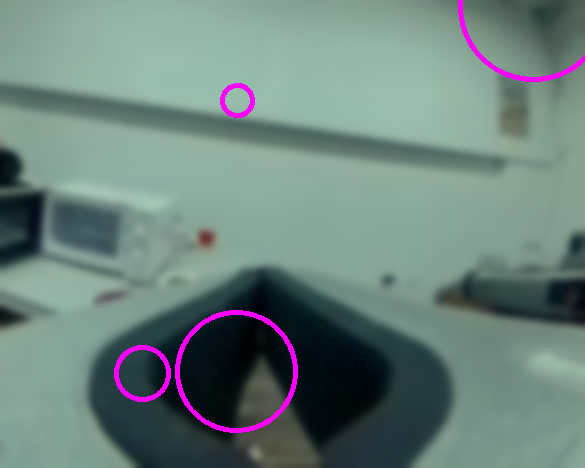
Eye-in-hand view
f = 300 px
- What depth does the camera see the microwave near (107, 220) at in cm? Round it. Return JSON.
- {"value_cm": 102}
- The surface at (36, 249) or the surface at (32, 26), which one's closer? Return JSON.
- {"value": "surface at (36, 249)"}
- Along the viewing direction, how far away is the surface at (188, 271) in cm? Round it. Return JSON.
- {"value_cm": 116}
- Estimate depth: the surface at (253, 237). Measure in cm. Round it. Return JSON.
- {"value_cm": 222}
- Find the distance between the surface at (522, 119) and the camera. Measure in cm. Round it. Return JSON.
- {"value_cm": 243}
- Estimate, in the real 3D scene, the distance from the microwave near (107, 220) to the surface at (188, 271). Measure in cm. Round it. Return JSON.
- {"value_cm": 36}
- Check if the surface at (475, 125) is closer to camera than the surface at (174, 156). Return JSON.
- {"value": false}
